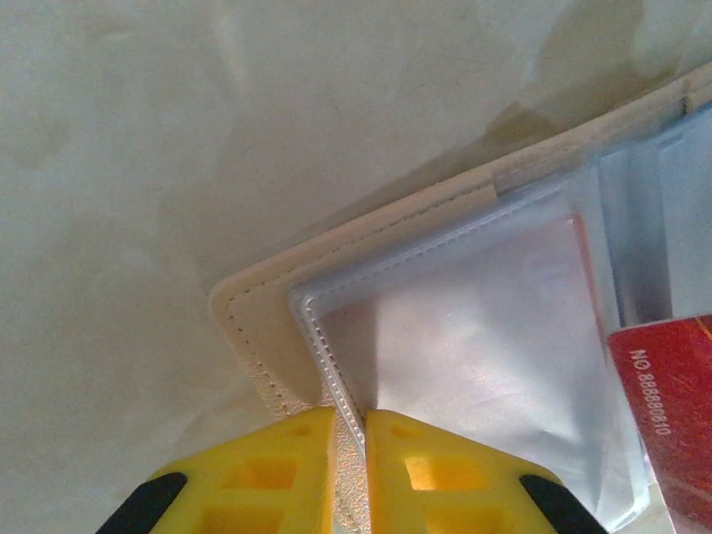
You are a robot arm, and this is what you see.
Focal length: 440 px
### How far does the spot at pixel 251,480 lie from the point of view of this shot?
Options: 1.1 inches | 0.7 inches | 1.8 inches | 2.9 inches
2.9 inches

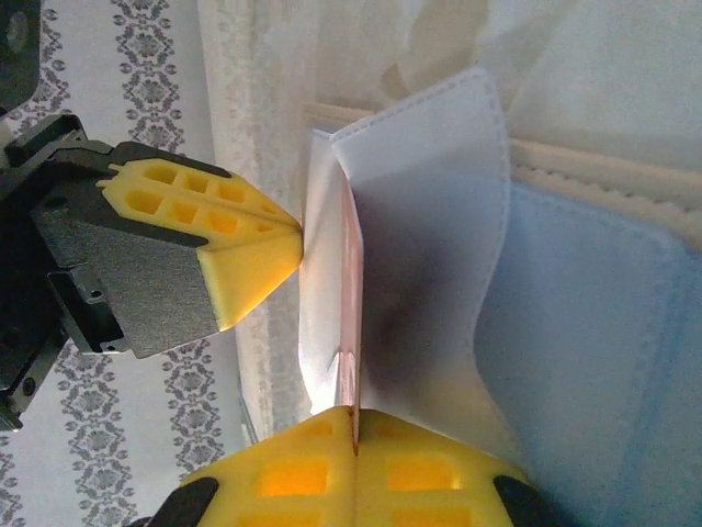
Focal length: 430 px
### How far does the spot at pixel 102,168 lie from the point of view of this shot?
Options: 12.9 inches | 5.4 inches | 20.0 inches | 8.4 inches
5.4 inches

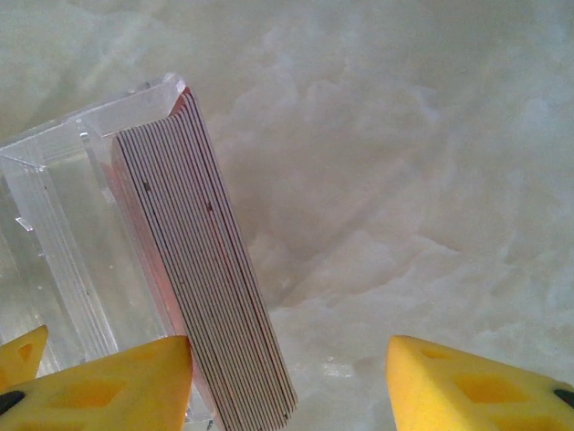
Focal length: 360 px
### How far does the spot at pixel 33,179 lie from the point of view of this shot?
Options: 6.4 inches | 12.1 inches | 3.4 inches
6.4 inches

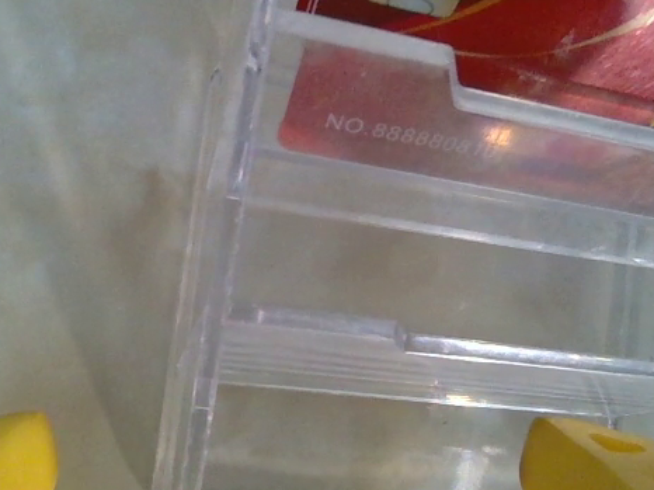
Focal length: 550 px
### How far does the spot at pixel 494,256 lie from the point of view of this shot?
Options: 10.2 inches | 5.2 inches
5.2 inches

